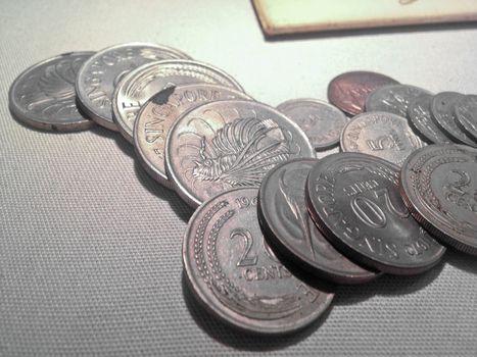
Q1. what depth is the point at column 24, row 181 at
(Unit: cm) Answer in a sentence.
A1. It's about 10.9 cm away.

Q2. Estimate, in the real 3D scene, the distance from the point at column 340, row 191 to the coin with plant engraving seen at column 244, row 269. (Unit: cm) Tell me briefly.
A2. roughly 2.0 cm

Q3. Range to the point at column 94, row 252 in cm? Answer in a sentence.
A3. The depth is 9.9 cm.

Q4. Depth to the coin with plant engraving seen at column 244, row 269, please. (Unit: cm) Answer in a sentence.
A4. That's 9.2 cm.

